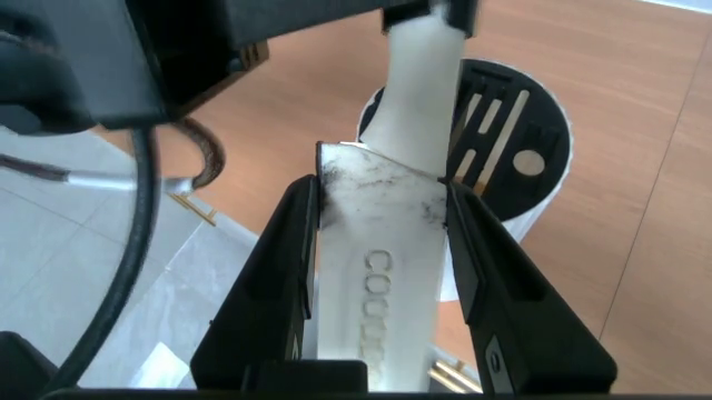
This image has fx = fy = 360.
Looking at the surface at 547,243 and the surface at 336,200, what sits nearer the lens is the surface at 336,200.
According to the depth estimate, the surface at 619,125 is four hundred eighty-nine millimetres from the camera.
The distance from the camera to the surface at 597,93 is five hundred twenty-one millimetres.
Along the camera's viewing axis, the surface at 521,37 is six hundred six millimetres out.
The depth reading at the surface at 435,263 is one hundred fifty-six millimetres.
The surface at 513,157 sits two hundred sixty-five millimetres from the camera.
